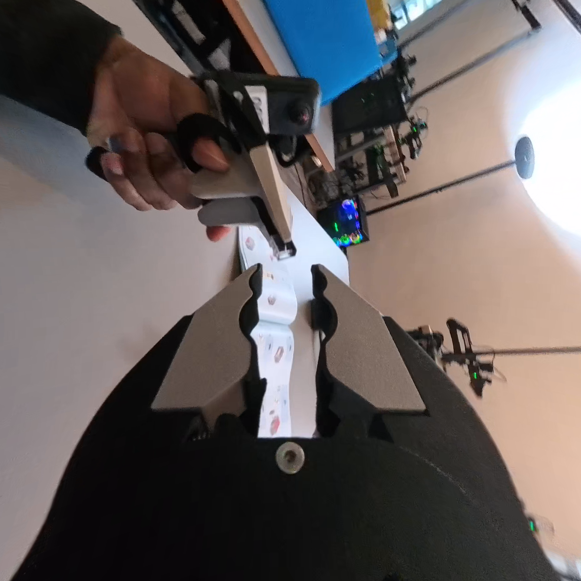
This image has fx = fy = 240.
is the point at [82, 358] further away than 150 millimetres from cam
Yes.
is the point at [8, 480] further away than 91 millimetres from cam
Yes.
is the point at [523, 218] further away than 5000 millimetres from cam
No.
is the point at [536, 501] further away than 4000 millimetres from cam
No.
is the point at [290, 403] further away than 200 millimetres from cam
Yes.
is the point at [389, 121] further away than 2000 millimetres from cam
No.
